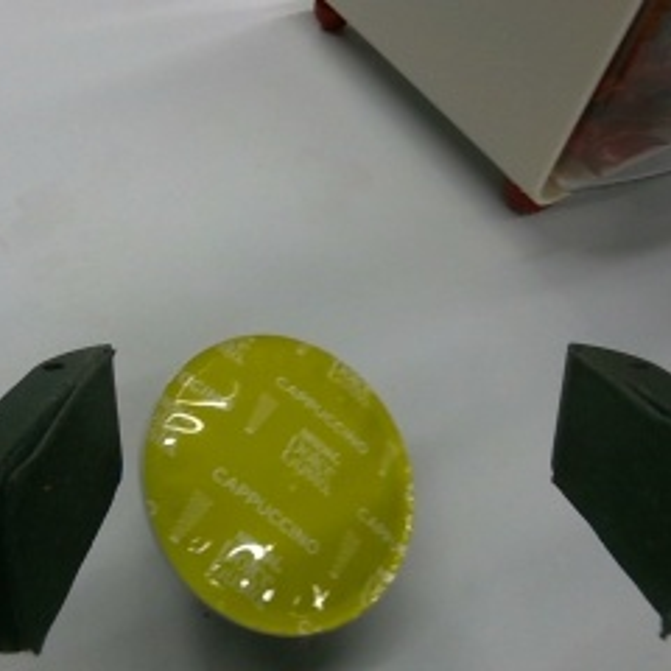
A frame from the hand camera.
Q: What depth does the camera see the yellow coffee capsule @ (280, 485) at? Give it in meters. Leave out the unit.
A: 0.112
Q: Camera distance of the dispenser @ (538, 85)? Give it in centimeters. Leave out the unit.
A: 16.1
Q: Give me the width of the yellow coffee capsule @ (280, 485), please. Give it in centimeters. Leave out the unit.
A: 5.0
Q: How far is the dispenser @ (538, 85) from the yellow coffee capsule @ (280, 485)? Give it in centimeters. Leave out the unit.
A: 12.6
